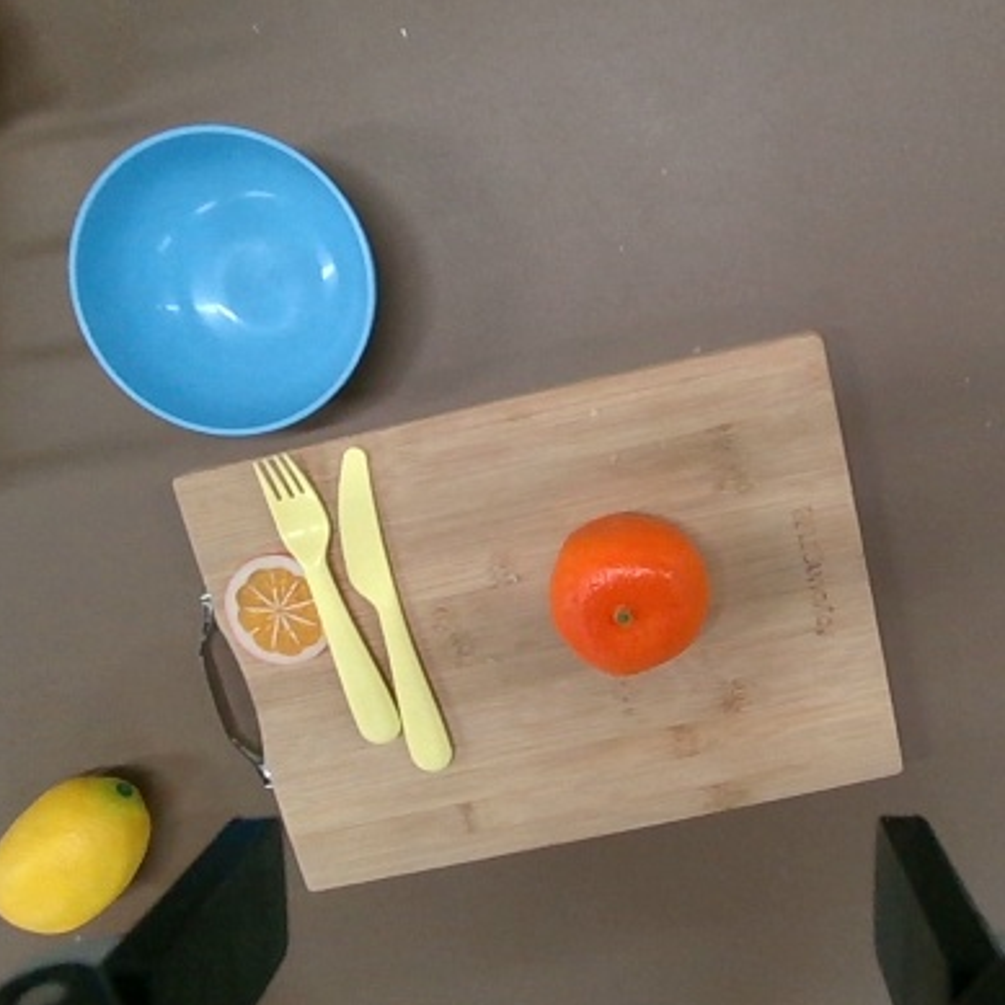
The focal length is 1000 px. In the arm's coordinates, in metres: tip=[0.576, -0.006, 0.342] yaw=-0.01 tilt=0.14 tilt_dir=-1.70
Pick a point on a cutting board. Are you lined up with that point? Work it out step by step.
Cutting board: pixel (722, 443)
Going straight down, the gripper lands at: (635, 433)
Offset right in the image: about 0.042 m
Offset up in the image: about -0.007 m
Image right, in the arm's axes = (cos(yaw), sin(yaw)) = (cos(-0.01), sin(-0.01)) = (1.000, -0.010)
Image up, in the arm's axes = (-sin(yaw), cos(yaw)) = (0.010, 1.000)
Move = offset right * image right + offset up * image up = 0.042 * (1.000, -0.010) + (-0.007) * (0.010, 1.000) = (0.042, -0.007) m
Target = tip + move = (0.576, -0.006) + (0.042, -0.007) = (0.618, -0.013) m
Distance to move = sqrt(0.042^2 + (-0.007)^2) = 0.043 m
Lined up (within 0.02 m)? 0.043 >= 0.02, so no
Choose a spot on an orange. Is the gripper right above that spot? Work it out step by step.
Orange: pixel (629, 577)
Going straight down, the gripper lands at: (635, 433)
Offset right in the image: about -0.002 m
Offset up in the image: about -0.054 m
Image right, in the arm's axes = (cos(yaw), sin(yaw)) = (cos(-0.01), sin(-0.01)) = (1.000, -0.010)
Image up, in the arm's axes = (-sin(yaw), cos(yaw)) = (0.010, 1.000)
Move = offset right * image right + offset up * image up = -0.002 * (1.000, -0.010) + (-0.054) * (0.010, 1.000) = (-0.003, -0.054) m
Target = tip + move = (0.576, -0.006) + (-0.003, -0.054) = (0.573, -0.060) m
Distance to move = sqrt((-0.003)^2 + (-0.054)^2) = 0.054 m
Lined up (within 0.02 m)? 0.054 >= 0.02, so no
